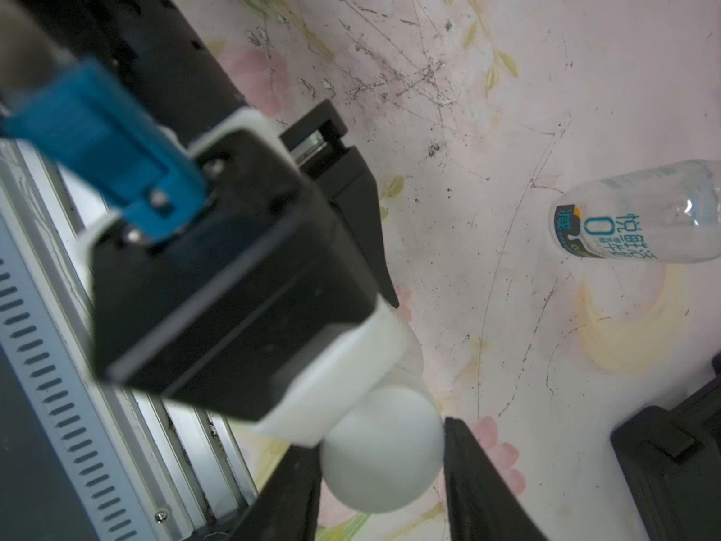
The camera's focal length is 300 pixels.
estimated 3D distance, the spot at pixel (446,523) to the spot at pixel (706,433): 28.0 cm
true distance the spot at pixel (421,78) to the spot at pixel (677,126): 30.5 cm
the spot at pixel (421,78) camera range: 28.4 cm
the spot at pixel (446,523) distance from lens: 33.0 cm
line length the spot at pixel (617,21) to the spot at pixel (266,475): 56.5 cm
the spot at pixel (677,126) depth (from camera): 31.7 cm
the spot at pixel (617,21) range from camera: 29.9 cm
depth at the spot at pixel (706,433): 28.8 cm
